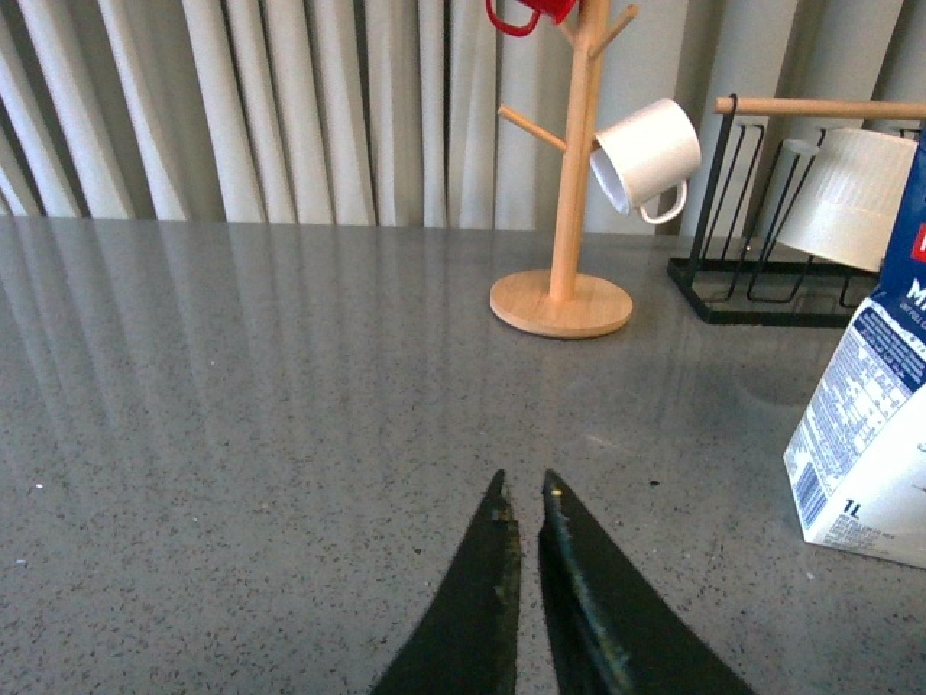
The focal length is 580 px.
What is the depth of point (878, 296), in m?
0.281
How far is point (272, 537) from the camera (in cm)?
28.2
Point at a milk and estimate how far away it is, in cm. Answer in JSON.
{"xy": [868, 422], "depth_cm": 25.8}
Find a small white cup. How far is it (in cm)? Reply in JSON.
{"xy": [647, 158], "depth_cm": 43.4}
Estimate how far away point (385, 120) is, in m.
0.655
